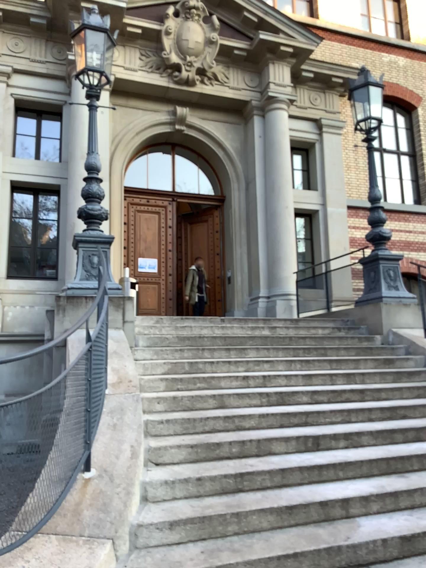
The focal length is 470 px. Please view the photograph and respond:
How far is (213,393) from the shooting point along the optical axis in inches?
168

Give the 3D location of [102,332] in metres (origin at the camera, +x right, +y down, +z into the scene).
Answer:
(-0.79, 0.40, 3.37)

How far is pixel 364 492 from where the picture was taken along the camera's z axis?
3.12m

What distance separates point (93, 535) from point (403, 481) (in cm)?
211

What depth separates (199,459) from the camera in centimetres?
333

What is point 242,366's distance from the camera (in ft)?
16.2

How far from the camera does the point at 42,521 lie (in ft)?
7.87

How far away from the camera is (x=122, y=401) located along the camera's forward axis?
3.74 meters

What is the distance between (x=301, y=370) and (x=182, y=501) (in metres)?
2.41

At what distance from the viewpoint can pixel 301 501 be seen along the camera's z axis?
2.98m

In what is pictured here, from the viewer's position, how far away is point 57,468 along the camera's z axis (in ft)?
8.09

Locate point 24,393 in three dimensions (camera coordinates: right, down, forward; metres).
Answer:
(-0.92, 0.56, 2.31)

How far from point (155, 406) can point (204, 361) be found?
3.72ft

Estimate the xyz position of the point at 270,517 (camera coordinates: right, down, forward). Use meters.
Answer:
(0.36, 1.46, 2.87)

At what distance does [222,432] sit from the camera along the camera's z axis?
12.0ft

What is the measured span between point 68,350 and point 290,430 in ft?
6.68
